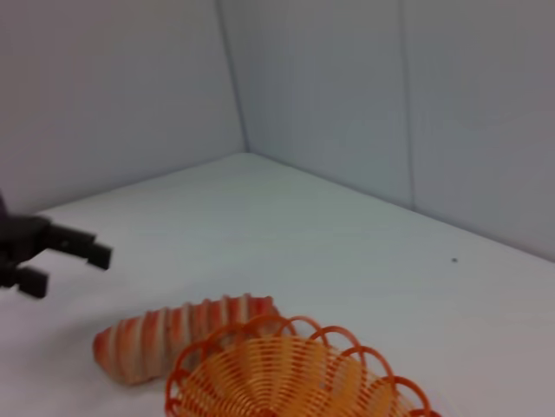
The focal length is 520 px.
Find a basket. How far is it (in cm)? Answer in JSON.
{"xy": [286, 382], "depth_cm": 36.0}
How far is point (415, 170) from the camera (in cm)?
61.3
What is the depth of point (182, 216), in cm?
70.9
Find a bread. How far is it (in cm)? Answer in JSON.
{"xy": [174, 334], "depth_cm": 39.8}
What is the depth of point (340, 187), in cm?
73.2
